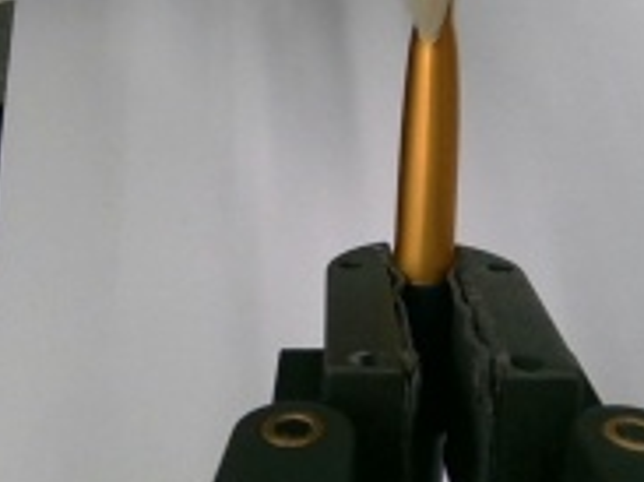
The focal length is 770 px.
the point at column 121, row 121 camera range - 0.297 m
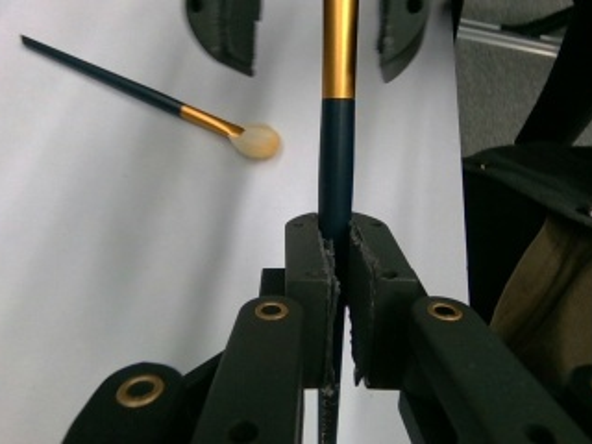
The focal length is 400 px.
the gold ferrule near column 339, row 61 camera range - 0.092 m
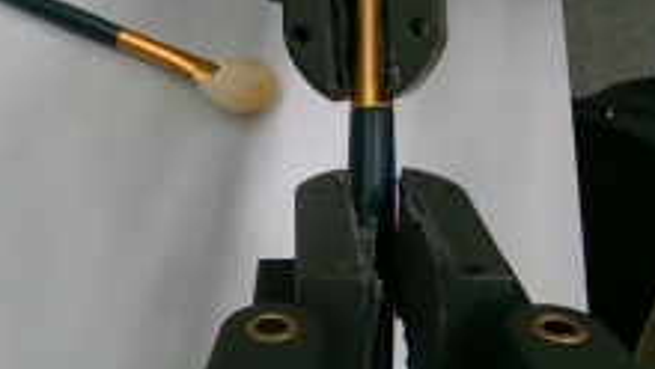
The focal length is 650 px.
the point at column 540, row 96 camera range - 0.225 m
